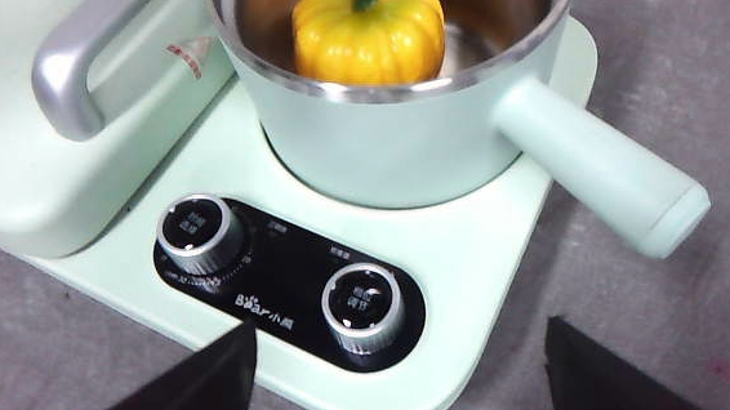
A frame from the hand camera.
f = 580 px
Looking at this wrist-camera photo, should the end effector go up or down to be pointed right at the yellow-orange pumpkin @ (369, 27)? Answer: up
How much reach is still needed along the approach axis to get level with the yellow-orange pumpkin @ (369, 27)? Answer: 188 millimeters
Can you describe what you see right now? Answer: I see a pale green kitchen appliance with two knobs, a pot holding a yellow pumpkin-like item, and part of a rounded unit with a silver handle, all on a grey surface between my dark gripper fingers.
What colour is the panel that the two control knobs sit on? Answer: The panel around the knobs is black.
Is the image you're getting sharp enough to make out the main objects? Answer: Yes, reasonably sharp
